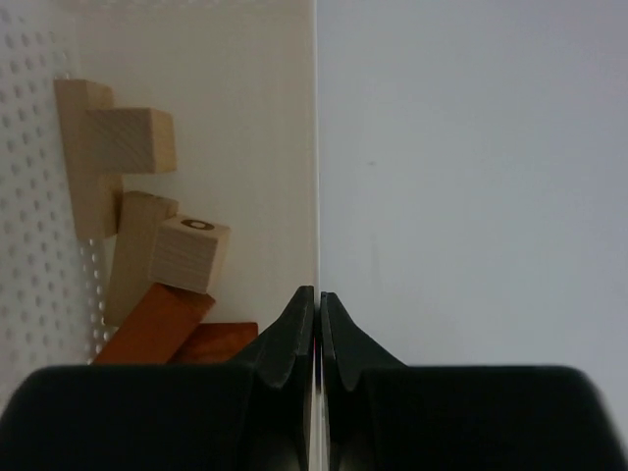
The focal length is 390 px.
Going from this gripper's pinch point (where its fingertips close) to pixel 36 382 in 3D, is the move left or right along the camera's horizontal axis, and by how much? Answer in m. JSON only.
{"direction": "left", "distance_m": 0.022}

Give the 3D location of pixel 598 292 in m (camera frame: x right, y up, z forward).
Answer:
(0.514, -0.098, 0.709)

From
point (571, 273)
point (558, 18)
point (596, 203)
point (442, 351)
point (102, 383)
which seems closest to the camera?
point (102, 383)

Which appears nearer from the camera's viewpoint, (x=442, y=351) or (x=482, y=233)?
(x=482, y=233)

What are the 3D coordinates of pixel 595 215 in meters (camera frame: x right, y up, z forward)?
(0.459, 0.042, 0.640)

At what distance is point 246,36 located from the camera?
20.8 centimetres

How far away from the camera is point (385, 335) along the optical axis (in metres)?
0.83

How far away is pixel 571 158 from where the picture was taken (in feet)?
1.99

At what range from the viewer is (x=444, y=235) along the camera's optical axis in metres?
0.71

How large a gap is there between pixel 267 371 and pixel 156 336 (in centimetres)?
15.6

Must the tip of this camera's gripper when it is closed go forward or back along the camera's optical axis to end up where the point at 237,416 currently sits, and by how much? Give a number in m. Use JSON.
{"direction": "back", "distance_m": 0.117}

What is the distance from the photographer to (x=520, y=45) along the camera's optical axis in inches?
21.62

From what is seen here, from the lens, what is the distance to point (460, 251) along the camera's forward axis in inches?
28.18

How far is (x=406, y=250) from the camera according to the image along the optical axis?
0.73 metres

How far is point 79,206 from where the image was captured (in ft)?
0.66

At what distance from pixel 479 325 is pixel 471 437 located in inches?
32.63

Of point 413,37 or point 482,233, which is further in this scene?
point 482,233

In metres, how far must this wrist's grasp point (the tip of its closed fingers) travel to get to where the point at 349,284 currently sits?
0.64

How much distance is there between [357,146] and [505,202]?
0.894 feet

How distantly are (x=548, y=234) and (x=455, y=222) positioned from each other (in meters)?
0.16

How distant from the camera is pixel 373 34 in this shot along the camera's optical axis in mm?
569

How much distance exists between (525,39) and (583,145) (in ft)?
0.62

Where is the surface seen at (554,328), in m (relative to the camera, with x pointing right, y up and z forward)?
(0.463, -0.174, 0.757)

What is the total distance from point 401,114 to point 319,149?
14.8 cm

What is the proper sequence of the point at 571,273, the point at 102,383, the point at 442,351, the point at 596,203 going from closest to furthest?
the point at 102,383
the point at 596,203
the point at 571,273
the point at 442,351

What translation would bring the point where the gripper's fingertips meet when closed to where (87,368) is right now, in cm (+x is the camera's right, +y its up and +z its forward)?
(-1.8, 1.0, -11.5)

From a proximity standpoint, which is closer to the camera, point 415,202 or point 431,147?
point 431,147
